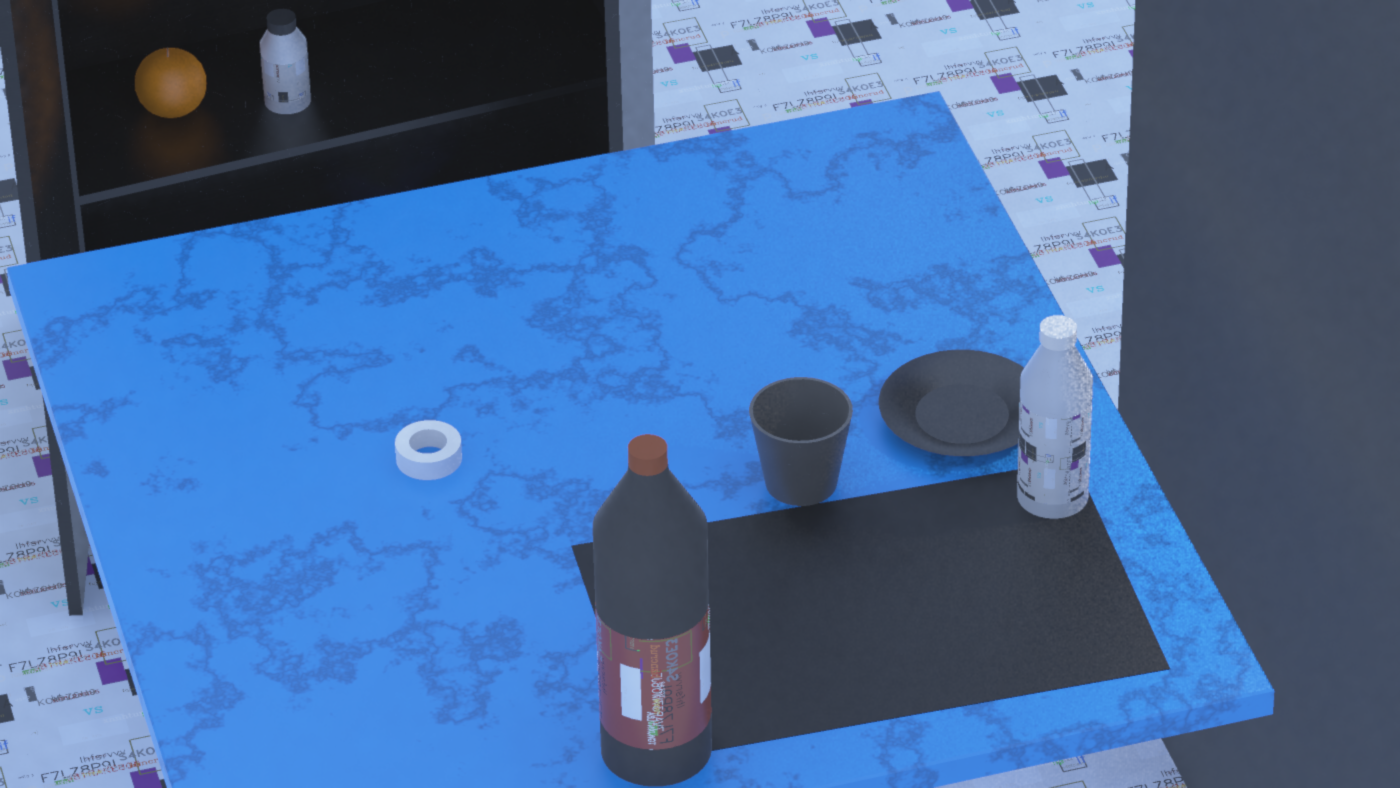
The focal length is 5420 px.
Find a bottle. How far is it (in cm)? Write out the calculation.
Position in the image: (1055, 424)
Opposite edges: (1019, 415), (1091, 417)
Span in the image = sqrt((1091 - 1019)^2 + (417 - 415)^2) = 72 px
Real span ≈ 5.9 cm
Depth = focal length * real span / span in the image = 5420 * 5.9 / 72 = 444.1 cm
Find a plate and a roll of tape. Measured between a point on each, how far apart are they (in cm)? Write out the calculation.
Plate: pixel (954, 402), depth ≈ 460.2 cm
Roll of tape: pixel (428, 438), depth ≈ 456.9 cm
Difference in the image plane ≈ 44.6 cm
Depth difference = 460.2 - 456.9 = 3.3 cm
Straight-line distance = sqrt(difference in the image plane^2 + depth difference^2) = sqrt(44.6^2 + 3.3^2) = 44.7 cm
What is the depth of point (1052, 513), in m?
4.485
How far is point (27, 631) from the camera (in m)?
5.504
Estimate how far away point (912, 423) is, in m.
4.576
